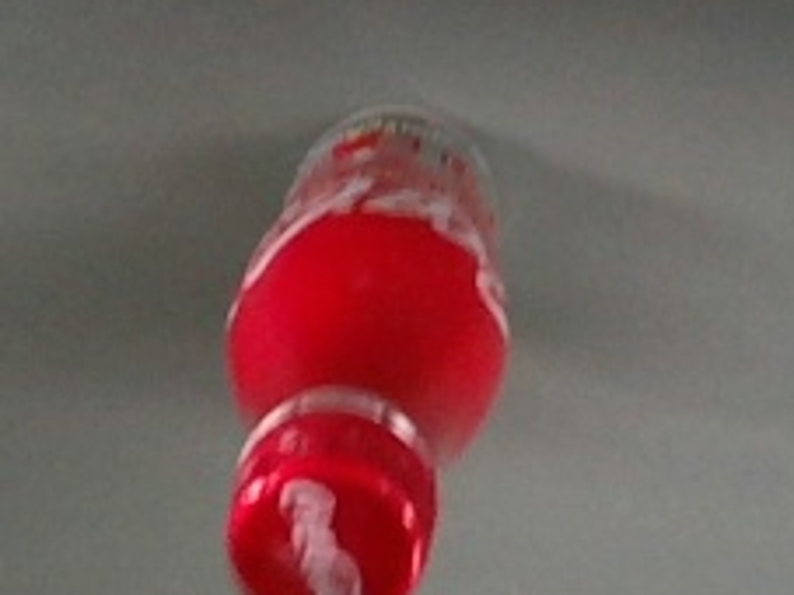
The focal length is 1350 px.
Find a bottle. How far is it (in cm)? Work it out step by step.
Position in the image: (369, 330)
Endpoints: (229, 371), (501, 371)
Apparent size = 501 − 229 = 272 px
Actual size ≈ 4.8 cm
Depth = focal length × actual size ÷ apparent size = 1350 × 4.8 ÷ 272 = 23.8 cm
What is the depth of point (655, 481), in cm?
36.6
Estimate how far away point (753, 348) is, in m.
0.358
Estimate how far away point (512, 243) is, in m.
0.353
